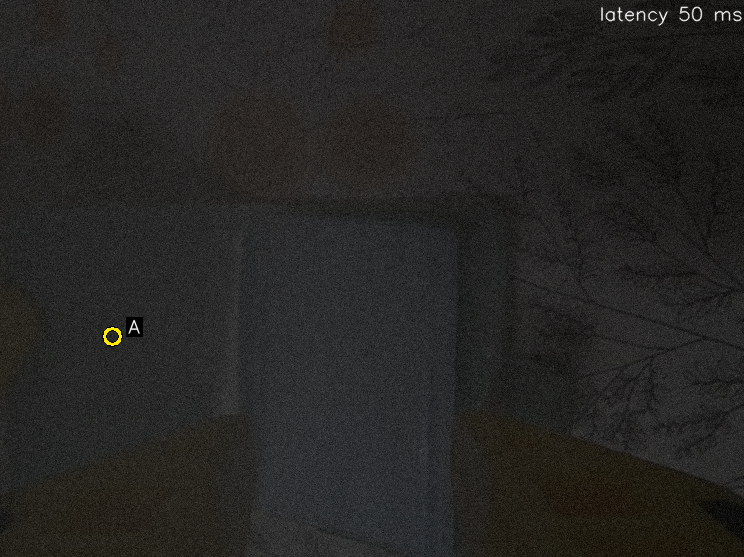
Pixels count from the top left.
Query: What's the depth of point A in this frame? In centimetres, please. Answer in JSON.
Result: {"result_cm": 17.5}
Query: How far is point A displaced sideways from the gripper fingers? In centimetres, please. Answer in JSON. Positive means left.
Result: {"left_cm": 7.0}
